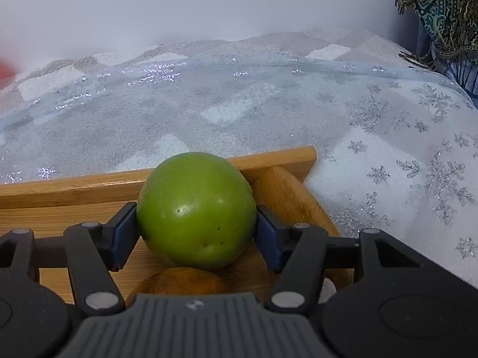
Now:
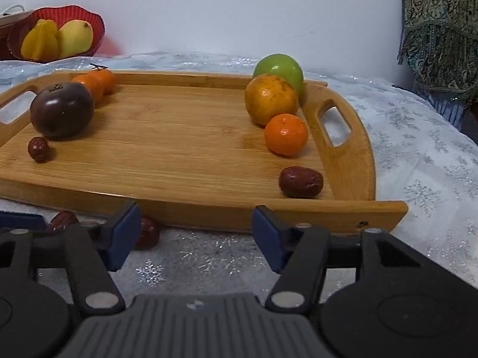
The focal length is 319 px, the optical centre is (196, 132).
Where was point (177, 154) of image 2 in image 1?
out of view
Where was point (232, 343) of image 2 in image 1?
on the gripper
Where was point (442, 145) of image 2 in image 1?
out of view
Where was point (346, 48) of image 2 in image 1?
out of view
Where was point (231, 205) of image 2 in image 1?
out of view
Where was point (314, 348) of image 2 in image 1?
on the gripper
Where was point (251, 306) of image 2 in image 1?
on the gripper
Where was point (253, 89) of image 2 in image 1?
hidden
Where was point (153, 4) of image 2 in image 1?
out of view
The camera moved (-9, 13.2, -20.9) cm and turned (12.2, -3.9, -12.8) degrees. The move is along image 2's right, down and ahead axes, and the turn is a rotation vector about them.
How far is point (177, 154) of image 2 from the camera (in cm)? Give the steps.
Same point in image 1: out of view, so can't triangulate
Depth ≈ 26.3 cm
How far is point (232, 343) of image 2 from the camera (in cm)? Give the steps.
Same point in image 1: it moves with the camera, so can't triangulate
Depth ≈ 4.5 cm
